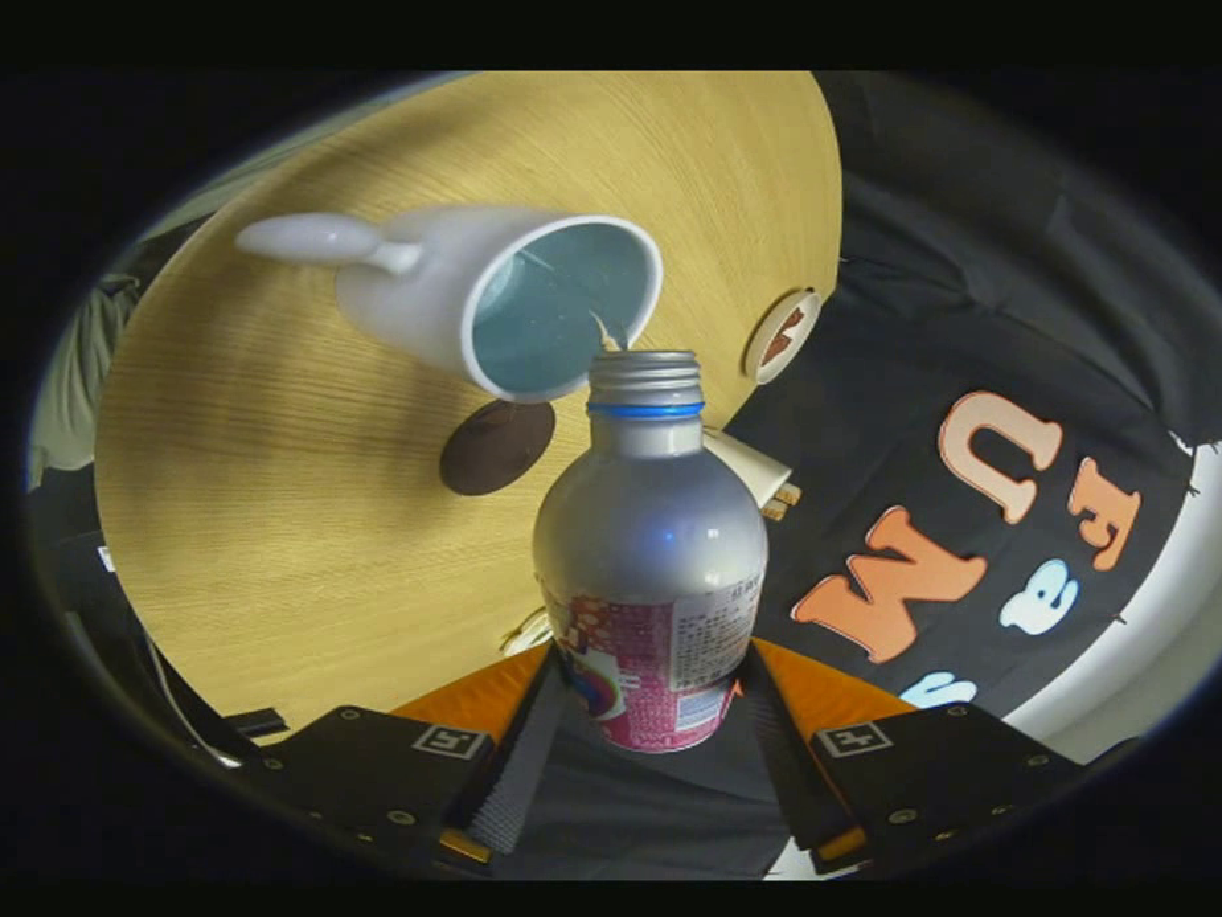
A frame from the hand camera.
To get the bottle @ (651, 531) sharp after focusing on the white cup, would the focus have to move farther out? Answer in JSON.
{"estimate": "no"}

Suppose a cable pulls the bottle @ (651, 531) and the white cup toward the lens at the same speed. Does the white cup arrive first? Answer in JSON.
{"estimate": "no"}

